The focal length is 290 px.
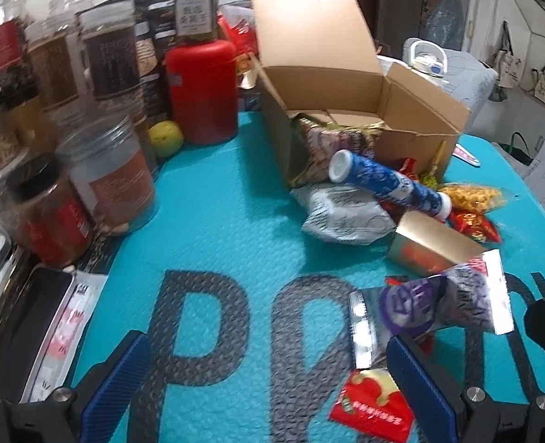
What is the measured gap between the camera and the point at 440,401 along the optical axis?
5.9 cm

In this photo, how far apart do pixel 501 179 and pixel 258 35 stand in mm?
505

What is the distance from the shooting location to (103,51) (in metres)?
0.211

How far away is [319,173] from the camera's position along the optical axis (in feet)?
0.856

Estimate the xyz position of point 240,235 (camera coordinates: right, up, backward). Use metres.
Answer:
(-0.031, -0.013, -0.277)

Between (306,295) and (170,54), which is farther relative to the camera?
(170,54)

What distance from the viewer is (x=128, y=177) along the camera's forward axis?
248 mm

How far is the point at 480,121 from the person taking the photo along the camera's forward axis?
1691mm

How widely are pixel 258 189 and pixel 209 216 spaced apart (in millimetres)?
68

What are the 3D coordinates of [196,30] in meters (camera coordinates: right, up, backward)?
(-0.099, 0.262, -0.313)

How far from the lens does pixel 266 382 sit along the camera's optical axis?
170mm

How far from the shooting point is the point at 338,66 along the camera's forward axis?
0.451m

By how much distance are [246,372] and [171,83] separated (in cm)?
36.9

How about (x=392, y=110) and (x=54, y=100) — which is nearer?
(x=54, y=100)

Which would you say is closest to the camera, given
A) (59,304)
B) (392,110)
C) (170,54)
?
(59,304)

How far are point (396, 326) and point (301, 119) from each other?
0.191 metres

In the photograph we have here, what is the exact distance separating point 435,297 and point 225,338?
5.91 inches

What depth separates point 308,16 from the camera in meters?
0.456

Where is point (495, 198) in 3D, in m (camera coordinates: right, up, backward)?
(0.262, 0.035, -0.260)

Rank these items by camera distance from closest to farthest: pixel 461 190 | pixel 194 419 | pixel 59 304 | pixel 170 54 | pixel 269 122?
pixel 194 419 < pixel 59 304 < pixel 461 190 < pixel 170 54 < pixel 269 122

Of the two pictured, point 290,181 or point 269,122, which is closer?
point 290,181

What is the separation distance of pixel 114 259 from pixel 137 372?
0.654 ft

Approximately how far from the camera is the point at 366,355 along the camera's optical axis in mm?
173
